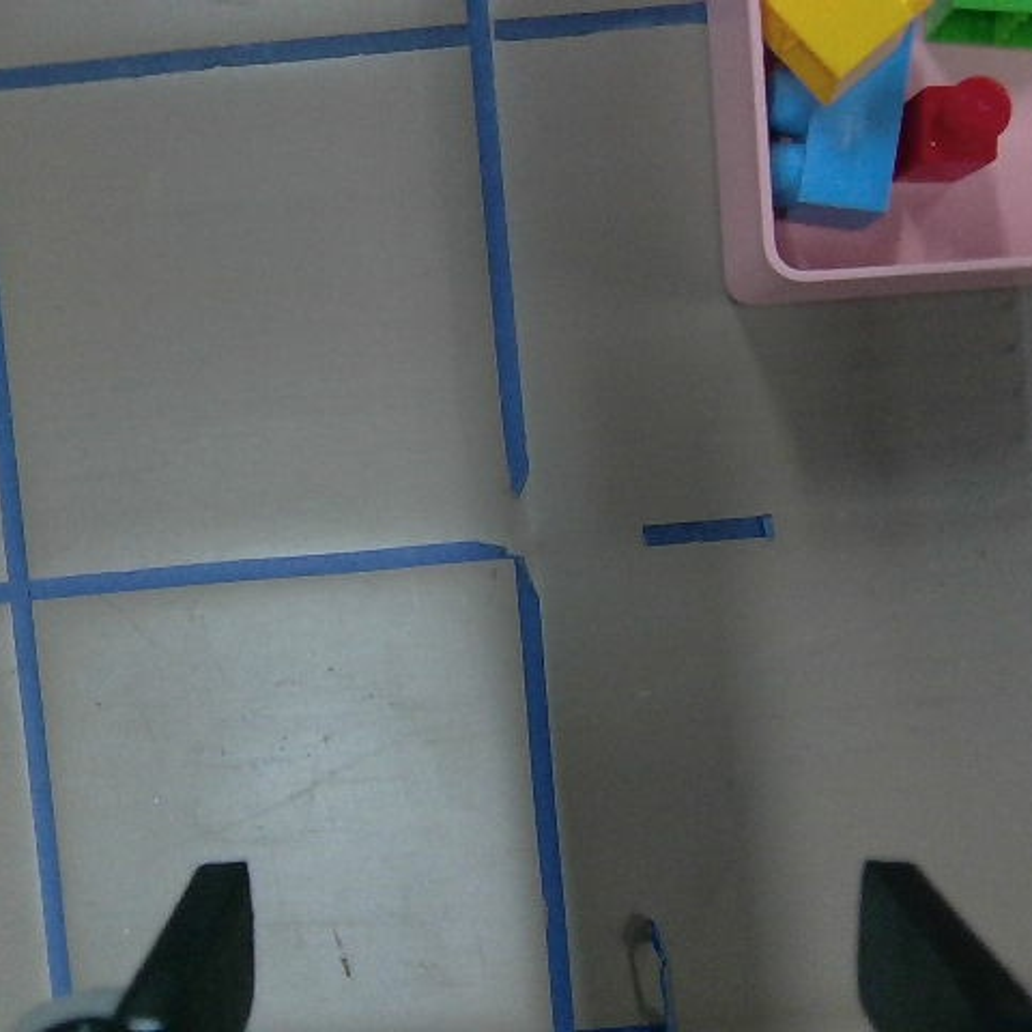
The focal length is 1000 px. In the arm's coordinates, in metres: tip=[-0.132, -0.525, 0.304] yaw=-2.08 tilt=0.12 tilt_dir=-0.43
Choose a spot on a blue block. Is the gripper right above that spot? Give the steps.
Blue block: pixel (835, 149)
Going straight down, the gripper lands at: (524, 643)
Offset right in the picture ≈ 0.136 m
Offset up in the picture ≈ 0.213 m
Picture right, in the arm's axes = (cos(yaw), sin(yaw)) = (cos(-2.08), sin(-2.08)) = (-0.487, -0.873)
Picture up, in the arm's axes = (-sin(yaw), cos(yaw)) = (0.873, -0.487)
Move = offset right · picture right + offset up · picture up = 0.136 · (-0.487, -0.873) + 0.213 · (0.873, -0.487) = (0.120, -0.222) m
Goal = tip + move = (-0.132, -0.525) + (0.120, -0.222) = (-0.012, -0.747) m
Distance to move = √(0.120² + (-0.222)²) = 0.252 m
Lined up (within 0.02 m)? 0.252 ≥ 0.02, so no
